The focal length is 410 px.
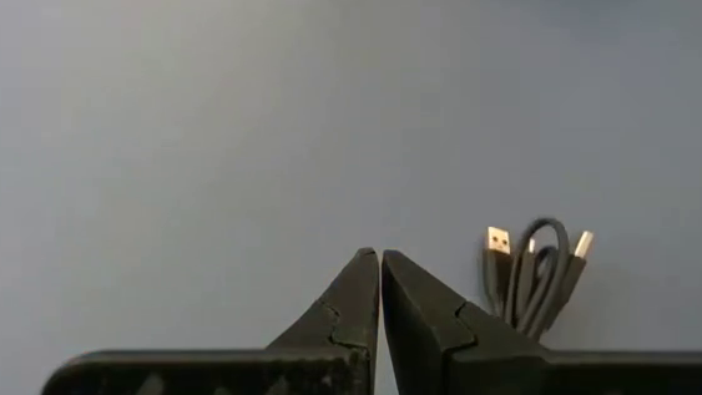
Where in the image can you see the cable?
(535, 273)

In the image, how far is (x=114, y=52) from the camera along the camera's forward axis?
248 millimetres

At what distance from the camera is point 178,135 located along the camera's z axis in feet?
0.715

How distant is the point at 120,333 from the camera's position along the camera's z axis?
17.3 centimetres

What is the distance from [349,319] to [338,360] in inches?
1.30

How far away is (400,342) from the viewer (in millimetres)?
84

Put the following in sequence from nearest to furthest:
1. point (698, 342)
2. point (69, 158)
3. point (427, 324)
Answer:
point (427, 324), point (698, 342), point (69, 158)

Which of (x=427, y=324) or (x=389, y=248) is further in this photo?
(x=389, y=248)

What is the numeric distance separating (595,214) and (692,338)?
0.198ft

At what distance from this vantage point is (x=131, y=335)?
0.172 meters

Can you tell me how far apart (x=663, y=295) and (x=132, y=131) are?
0.888 ft

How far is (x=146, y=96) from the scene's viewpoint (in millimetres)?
231

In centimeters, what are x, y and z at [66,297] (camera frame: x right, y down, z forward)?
(-13.0, 4.6, 18.1)

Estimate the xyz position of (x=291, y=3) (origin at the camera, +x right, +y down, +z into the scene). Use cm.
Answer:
(-3.9, -12.7, 26.2)

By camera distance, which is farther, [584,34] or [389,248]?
[584,34]

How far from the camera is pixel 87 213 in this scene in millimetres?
199

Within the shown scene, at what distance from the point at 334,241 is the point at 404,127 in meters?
0.073

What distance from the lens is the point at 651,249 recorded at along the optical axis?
0.598 ft
